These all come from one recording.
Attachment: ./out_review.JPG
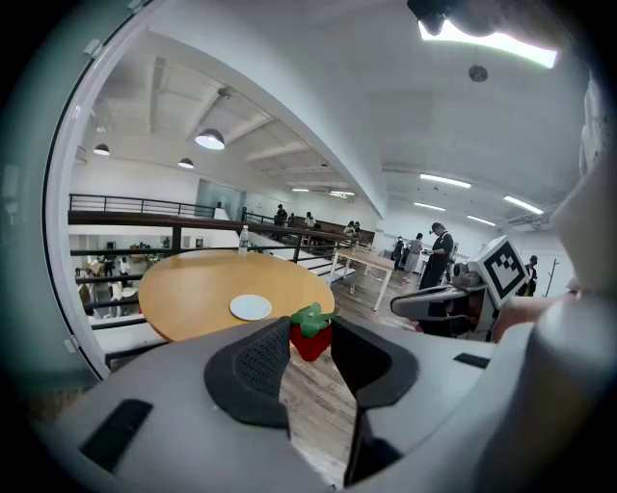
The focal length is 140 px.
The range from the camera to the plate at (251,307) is 0.49 m.
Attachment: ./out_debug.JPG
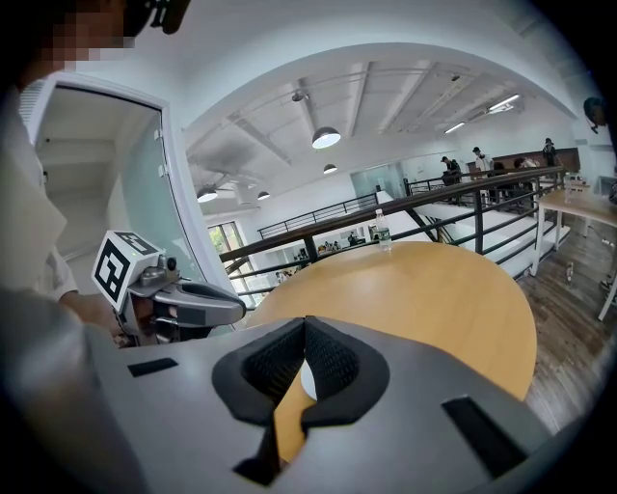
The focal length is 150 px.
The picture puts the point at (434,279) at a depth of 0.40 m.
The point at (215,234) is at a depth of 5.30 m.
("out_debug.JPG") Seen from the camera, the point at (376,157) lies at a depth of 5.14 m.
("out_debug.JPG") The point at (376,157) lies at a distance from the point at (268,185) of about 4.69 m.
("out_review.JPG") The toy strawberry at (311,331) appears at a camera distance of 0.10 m.
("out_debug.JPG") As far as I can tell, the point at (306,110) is 2.80 m from the camera.
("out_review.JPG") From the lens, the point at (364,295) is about 2.62 m away.
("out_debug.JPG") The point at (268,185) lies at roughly 5.92 m from the camera.
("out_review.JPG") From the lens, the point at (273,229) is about 1.45 m away.
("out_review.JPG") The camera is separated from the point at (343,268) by 3.62 m.
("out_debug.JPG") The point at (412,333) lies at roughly 0.27 m from the camera.
